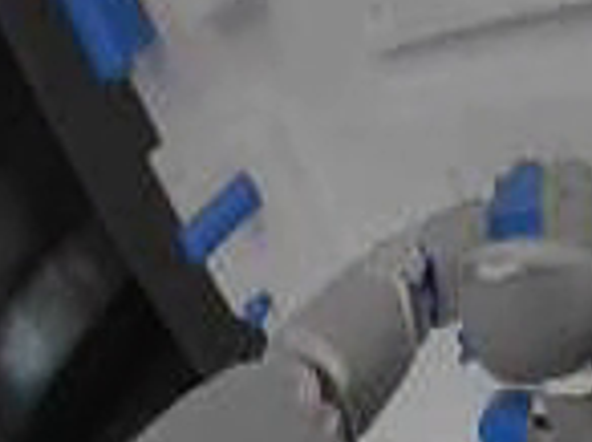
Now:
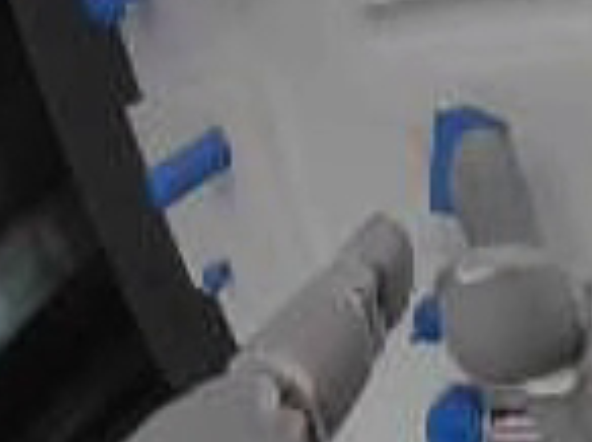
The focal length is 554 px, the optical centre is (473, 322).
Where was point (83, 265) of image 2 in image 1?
[117, 293]
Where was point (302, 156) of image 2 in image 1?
[331, 191]
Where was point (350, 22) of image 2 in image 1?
[368, 62]
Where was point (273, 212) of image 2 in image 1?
[308, 247]
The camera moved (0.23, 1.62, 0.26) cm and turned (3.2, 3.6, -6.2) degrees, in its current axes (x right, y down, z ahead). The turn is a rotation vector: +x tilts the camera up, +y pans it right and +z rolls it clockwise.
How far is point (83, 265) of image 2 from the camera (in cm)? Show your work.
Same point in image 1: (117, 293)
Lens distortion: too large to triangulate
Depth ≈ 63.3 cm
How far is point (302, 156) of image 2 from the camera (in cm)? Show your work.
Same point in image 1: (331, 191)
Lens distortion: too large to triangulate
Depth ≈ 21.0 cm
